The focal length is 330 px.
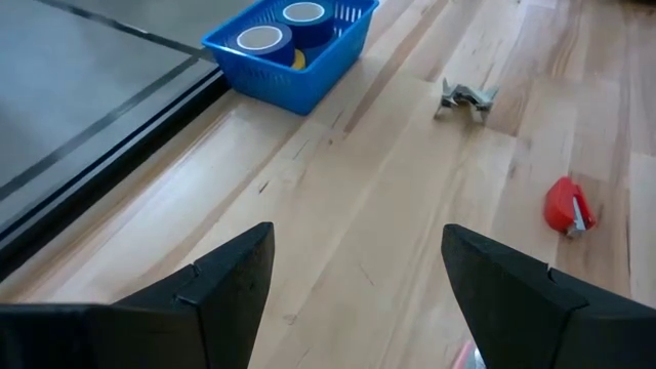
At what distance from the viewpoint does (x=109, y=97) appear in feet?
5.658

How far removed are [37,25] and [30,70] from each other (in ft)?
1.916

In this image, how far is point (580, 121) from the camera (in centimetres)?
31.8

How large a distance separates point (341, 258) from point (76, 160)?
168.1 cm

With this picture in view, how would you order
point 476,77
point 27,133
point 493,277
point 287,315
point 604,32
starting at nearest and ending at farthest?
point 493,277
point 287,315
point 476,77
point 604,32
point 27,133

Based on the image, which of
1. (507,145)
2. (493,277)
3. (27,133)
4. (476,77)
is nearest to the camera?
(493,277)

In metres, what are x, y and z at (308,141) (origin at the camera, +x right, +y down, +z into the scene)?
(-0.020, -0.043, 0.303)

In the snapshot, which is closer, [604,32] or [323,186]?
[323,186]

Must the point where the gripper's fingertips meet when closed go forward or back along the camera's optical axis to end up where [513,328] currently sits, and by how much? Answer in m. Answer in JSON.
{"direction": "back", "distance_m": 0.037}

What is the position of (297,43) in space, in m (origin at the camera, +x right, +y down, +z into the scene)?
(-0.033, -0.150, 0.341)

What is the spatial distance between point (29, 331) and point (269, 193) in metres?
0.233

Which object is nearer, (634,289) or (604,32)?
(634,289)

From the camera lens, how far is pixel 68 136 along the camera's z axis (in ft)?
5.075

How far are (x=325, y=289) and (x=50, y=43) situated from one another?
8.921 feet

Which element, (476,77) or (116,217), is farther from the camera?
(476,77)

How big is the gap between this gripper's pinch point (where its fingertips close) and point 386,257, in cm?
12.8

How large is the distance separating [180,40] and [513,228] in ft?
7.485

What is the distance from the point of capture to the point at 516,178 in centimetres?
27.4

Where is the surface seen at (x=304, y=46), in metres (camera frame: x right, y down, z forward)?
(-0.026, -0.148, 0.343)

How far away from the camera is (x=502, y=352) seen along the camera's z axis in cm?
7.6

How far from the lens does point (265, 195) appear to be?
0.874 feet

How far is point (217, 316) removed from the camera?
6.6cm

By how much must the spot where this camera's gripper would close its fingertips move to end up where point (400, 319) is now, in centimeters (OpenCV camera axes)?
(3.3, 6.1, 9.5)

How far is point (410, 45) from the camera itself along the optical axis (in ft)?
1.339

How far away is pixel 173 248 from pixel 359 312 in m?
0.138

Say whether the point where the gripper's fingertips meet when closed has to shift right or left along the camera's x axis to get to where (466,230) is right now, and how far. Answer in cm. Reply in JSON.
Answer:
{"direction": "right", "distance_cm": 3.1}

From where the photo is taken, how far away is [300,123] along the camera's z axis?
320 millimetres
